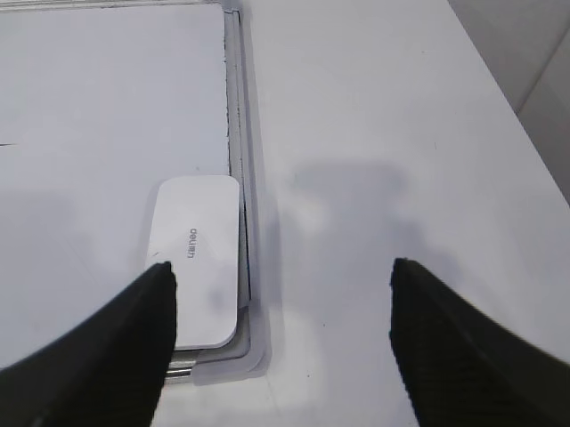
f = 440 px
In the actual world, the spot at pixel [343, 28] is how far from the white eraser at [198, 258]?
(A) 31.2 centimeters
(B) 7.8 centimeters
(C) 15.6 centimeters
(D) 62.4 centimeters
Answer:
(A) 31.2 centimeters
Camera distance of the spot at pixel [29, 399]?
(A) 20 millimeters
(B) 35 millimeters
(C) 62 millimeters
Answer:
(C) 62 millimeters
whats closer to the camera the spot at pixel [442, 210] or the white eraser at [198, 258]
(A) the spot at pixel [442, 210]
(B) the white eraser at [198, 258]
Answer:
(B) the white eraser at [198, 258]
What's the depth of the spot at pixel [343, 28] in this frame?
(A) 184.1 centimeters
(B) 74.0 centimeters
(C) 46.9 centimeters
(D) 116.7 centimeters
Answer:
(C) 46.9 centimeters
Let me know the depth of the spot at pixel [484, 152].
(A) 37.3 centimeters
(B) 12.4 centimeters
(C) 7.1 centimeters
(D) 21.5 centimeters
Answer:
(A) 37.3 centimeters
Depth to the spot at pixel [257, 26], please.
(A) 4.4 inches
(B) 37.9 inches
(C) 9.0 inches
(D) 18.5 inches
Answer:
(D) 18.5 inches
